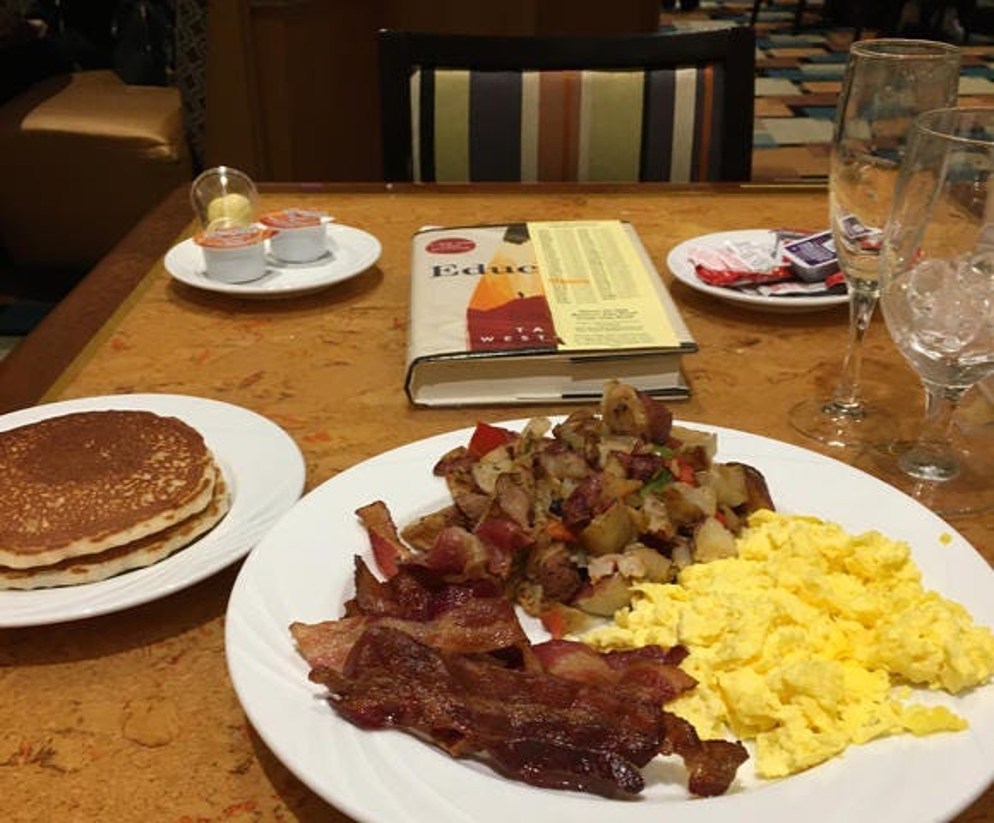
Along whichever side is longest, how long is the wine glass @ (868, 201)? -> 217 mm
Could you tell me how long the empty wine glass @ (945, 297) is in the real world? -> 195 mm
